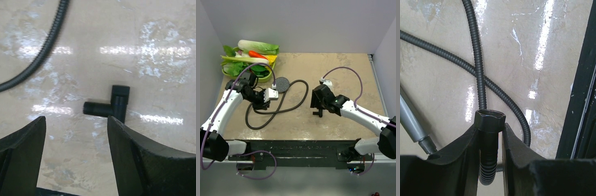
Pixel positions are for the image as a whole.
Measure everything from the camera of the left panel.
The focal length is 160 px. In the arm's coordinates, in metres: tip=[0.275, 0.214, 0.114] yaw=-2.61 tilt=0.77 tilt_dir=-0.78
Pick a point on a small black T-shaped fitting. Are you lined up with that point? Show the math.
Small black T-shaped fitting: at (113, 104)
Spot straight below the gripper: (91, 103)
Offset right in the image ≈ 0.032 m
Offset up in the image ≈ 0.002 m
Image right, in the arm's axes = (cos(yaw), sin(yaw)) = (cos(-2.61), sin(-2.61)) = (-0.862, -0.507)
Image up, in the arm's axes = (-sin(yaw), cos(yaw)) = (0.507, -0.862)
Move = offset right × image right + offset up × image up = 0.032 × (-0.862, -0.507) + 0.002 × (0.507, -0.862) = (-0.027, -0.018) m
Target = tip + move = (0.275, 0.214) + (-0.027, -0.018) = (0.248, 0.196) m
Length of the move = √((-0.027)² + (-0.018)²) = 0.032 m
Lined up (within 0.02 m)? 0.032 ≥ 0.02, so no
